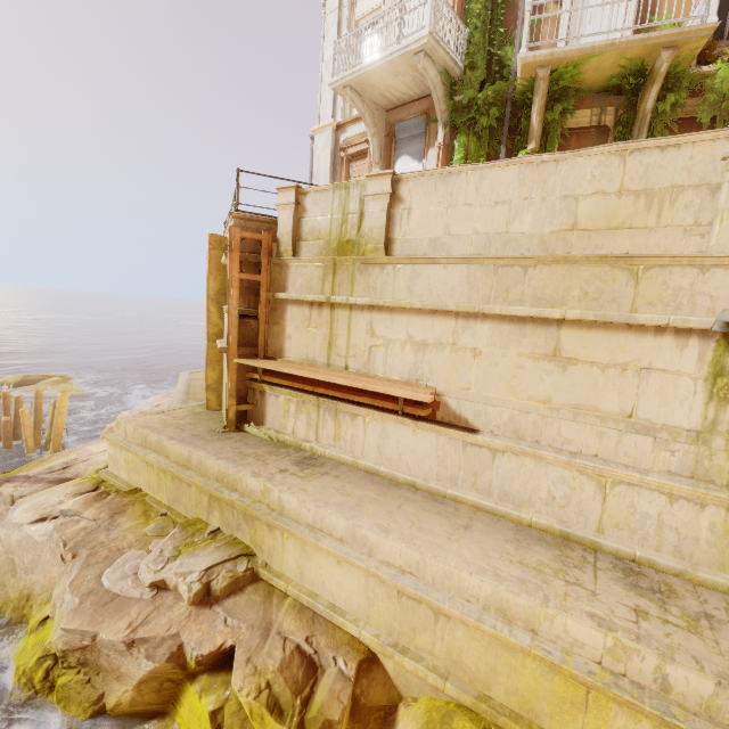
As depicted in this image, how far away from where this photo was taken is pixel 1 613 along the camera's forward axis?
6.55 metres

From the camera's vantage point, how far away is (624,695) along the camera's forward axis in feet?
11.9

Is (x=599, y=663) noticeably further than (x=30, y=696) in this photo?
No

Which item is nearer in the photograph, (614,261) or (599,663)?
(599,663)

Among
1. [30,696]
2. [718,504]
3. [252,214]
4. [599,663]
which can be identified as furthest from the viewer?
[252,214]

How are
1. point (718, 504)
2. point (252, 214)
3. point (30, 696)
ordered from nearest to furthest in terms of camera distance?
point (718, 504) < point (30, 696) < point (252, 214)

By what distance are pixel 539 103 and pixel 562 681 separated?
11284mm

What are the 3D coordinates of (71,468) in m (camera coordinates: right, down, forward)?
(-8.07, 2.87, 10.03)

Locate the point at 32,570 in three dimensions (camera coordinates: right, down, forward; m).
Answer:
(-6.21, 3.84, 6.81)

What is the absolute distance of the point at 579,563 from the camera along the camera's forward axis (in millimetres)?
4898

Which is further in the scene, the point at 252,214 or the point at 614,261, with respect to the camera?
the point at 252,214

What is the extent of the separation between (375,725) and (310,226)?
28.1 feet

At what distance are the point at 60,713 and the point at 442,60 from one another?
15.0 meters

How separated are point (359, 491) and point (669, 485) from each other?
14.6 feet

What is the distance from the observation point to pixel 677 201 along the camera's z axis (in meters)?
4.80

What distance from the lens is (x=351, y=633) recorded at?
526cm

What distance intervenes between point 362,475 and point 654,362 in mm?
4963

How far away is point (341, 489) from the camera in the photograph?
21.0ft

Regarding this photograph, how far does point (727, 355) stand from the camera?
4.60m

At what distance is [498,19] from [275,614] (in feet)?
48.6

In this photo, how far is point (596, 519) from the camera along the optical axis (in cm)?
531

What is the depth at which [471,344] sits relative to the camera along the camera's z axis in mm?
6270

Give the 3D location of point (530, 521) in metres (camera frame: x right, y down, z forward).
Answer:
(2.56, 2.42, 5.62)
